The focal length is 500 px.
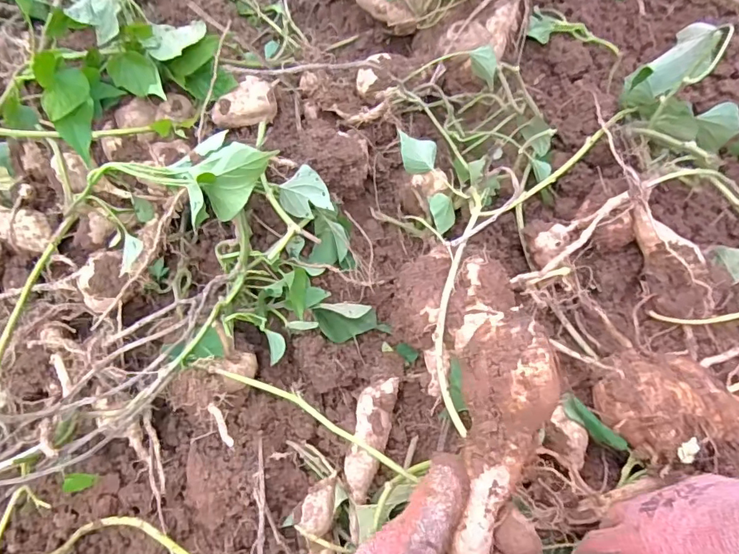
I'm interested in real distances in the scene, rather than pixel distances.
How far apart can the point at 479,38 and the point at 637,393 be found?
1.284 ft

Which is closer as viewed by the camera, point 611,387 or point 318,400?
point 611,387

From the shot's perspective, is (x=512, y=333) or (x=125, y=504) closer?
(x=512, y=333)

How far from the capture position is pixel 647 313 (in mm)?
517

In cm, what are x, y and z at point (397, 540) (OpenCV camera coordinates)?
(1.3, 12.7, 24.4)

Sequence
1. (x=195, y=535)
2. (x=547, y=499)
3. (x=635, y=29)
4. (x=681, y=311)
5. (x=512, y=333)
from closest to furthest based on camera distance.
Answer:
(x=512, y=333) → (x=547, y=499) → (x=195, y=535) → (x=681, y=311) → (x=635, y=29)

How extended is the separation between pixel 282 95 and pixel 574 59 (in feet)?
1.096

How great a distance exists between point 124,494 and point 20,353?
17.7cm

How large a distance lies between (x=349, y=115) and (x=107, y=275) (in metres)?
0.310

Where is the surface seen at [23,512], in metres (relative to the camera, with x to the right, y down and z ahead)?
(-0.315, 0.215, 0.443)

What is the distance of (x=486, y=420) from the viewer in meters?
0.260

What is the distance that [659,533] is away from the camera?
277 millimetres

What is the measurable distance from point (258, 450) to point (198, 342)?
10.8 cm

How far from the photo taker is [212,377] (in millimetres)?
421

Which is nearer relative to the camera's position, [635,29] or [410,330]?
[410,330]

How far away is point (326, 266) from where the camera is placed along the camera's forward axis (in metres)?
0.488

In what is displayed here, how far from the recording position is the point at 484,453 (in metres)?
0.260

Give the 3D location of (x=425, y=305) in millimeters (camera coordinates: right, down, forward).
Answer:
(49, 25, 444)

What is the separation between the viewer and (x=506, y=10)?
55.7 centimetres

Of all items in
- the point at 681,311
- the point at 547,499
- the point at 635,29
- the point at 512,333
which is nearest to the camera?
the point at 512,333

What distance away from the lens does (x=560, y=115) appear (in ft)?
1.916

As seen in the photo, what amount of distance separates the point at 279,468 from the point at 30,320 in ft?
1.021

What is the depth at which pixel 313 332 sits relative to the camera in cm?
46.4
